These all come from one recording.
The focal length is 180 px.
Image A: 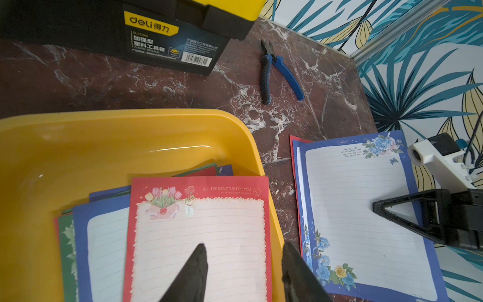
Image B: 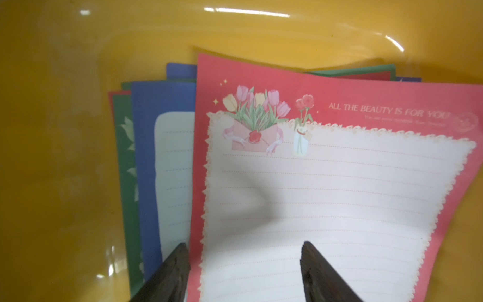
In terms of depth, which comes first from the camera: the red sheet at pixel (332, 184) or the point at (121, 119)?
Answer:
The point at (121, 119).
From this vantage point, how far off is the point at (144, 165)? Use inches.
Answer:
3.5 inches.
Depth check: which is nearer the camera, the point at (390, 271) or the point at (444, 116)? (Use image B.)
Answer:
The point at (444, 116).
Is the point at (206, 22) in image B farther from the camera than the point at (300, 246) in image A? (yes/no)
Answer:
No.
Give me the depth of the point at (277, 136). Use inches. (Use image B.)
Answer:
3.9 inches.
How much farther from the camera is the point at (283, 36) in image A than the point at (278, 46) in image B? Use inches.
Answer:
14.2 inches.
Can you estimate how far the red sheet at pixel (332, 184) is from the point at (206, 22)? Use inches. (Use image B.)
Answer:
4.5 inches.
